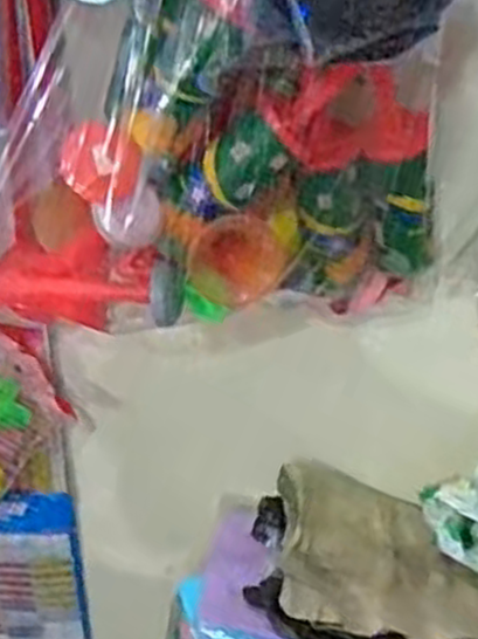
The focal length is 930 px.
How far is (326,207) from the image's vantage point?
29.73 inches

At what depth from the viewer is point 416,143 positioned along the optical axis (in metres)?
0.747

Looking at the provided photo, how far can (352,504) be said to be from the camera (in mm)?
1090

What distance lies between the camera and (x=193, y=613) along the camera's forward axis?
1.002 m

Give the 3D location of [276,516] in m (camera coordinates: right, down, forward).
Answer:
(0.041, 0.217, 1.017)

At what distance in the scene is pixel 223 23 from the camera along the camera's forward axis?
638 mm

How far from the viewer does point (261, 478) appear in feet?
3.626

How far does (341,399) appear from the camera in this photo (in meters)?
1.055

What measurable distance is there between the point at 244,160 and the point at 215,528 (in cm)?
55.9

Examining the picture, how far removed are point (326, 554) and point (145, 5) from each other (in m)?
0.619

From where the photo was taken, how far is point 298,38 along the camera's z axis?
63.0 centimetres

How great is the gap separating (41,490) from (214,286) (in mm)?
463

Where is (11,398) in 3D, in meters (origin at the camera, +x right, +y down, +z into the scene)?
(-0.244, 0.084, 0.976)

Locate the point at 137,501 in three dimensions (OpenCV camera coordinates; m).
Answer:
(-0.127, 0.228, 1.144)

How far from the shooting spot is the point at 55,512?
1151 millimetres

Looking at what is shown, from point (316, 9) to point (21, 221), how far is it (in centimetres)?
33.3
